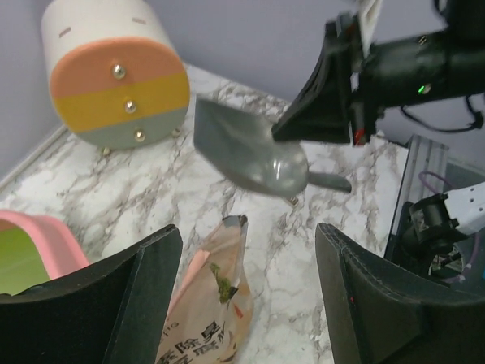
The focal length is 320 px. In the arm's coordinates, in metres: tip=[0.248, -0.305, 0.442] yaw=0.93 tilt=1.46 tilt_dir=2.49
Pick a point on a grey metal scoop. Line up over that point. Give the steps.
Grey metal scoop: pixel (233, 138)
Going straight down, the gripper lands at: (231, 336)
Gap right in the picture ~ -0.010 m
Gap up in the picture ~ 0.144 m
Picture right, in the arm's axes = (cos(yaw), sin(yaw)) = (cos(0.93), sin(0.93)) = (0.598, 0.802)
Picture up, in the arm's axes = (-sin(yaw), cos(yaw)) = (-0.802, 0.598)
Move = gap right * picture right + gap up * picture up = -0.010 * (0.598, 0.802) + 0.144 * (-0.802, 0.598) = (-0.121, 0.078) m
Goal = tip + move = (0.248, -0.305) + (-0.121, 0.078) = (0.127, -0.227) m
Distance to move = sqrt((-0.121)**2 + 0.078**2) = 0.144 m
Lined up before the move (within 0.02 m)? 0.144 >= 0.02, so no
